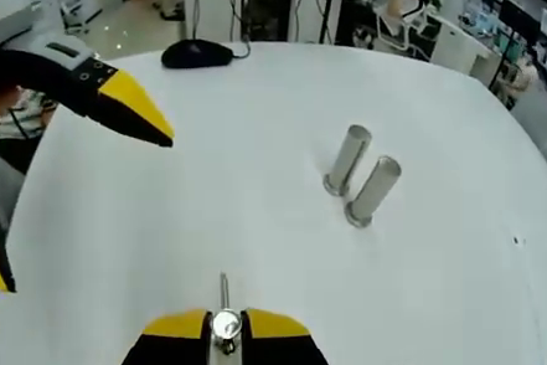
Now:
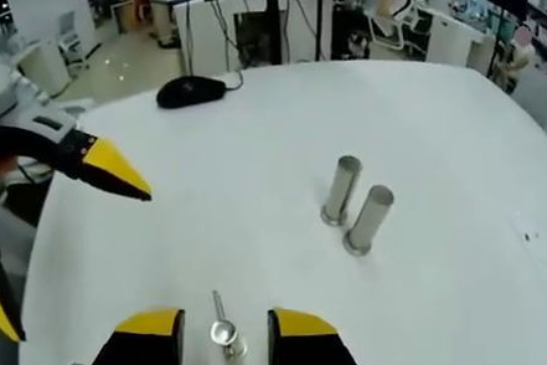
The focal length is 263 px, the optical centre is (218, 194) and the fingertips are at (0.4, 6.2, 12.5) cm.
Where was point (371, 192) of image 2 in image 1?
[379, 162]
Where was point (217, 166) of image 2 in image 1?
[221, 128]
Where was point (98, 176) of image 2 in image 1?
[112, 114]
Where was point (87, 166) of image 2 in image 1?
[102, 98]
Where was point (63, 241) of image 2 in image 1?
[53, 192]
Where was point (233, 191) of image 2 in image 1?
[236, 153]
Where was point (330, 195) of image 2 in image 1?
[335, 164]
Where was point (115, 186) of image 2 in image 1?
[130, 127]
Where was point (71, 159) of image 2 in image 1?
[83, 90]
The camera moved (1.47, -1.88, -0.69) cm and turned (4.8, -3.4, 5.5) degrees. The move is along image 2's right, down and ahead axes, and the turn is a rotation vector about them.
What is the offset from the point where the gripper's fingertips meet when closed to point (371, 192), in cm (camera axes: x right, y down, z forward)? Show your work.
Match in image 1: (379, 162)
Lens distortion: too large to triangulate
Estimated depth ~ 15.9 cm
Right of the camera ~ 10.5 cm
Down from the camera ~ -0.2 cm
From the fingertips = (right, down, depth) - fingertips = (10.5, -0.2, 15.9) - (0.4, 6.2, 12.5) = (10.1, -6.4, 3.4) cm
Between the fingers? no
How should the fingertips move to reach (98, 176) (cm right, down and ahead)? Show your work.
Match in image 1: (112, 114)
Lens distortion: too large to triangulate
Estimated depth ~ 14.3 cm
Right of the camera ~ -7.0 cm
Down from the camera ~ -1.1 cm
From the fingertips = (right, down, depth) - fingertips = (-7.0, -1.1, 14.3) - (0.4, 6.2, 12.5) = (-7.4, -7.3, 1.8) cm
Between the fingers? no
